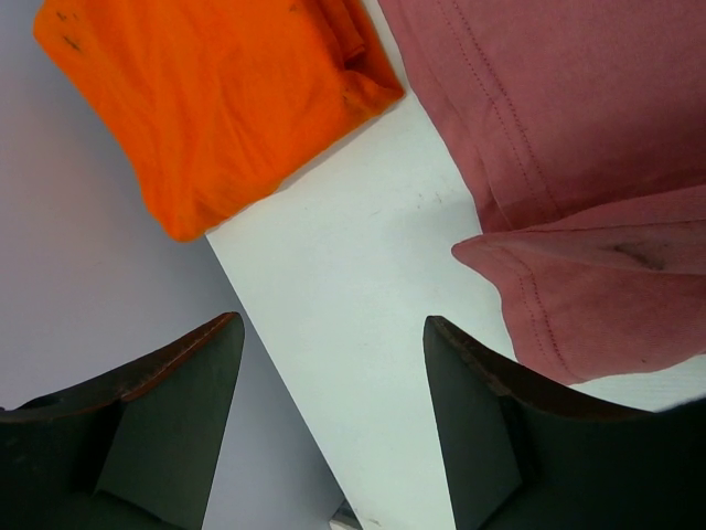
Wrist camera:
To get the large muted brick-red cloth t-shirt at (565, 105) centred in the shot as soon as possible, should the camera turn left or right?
right
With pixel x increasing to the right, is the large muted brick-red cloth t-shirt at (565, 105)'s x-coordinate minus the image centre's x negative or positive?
positive
